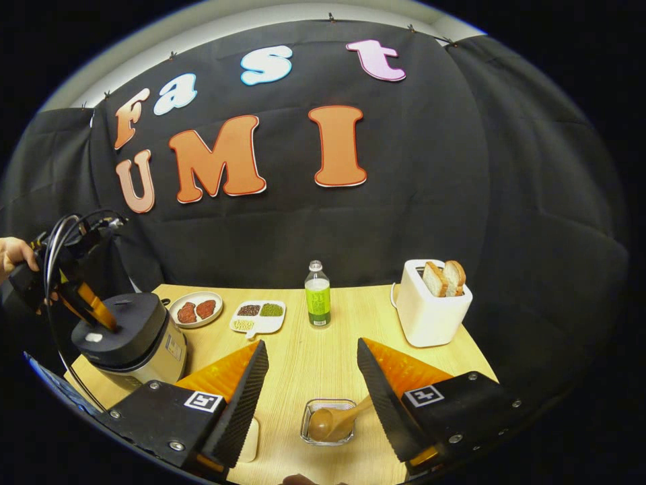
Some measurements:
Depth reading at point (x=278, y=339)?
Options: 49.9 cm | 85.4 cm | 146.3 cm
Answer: 49.9 cm
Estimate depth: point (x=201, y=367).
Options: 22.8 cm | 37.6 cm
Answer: 37.6 cm
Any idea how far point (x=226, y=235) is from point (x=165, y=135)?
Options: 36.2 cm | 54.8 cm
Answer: 54.8 cm
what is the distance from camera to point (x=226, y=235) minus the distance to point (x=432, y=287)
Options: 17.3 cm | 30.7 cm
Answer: 30.7 cm
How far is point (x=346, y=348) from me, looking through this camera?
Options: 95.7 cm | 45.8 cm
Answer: 45.8 cm
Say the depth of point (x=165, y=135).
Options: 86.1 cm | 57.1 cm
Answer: 57.1 cm
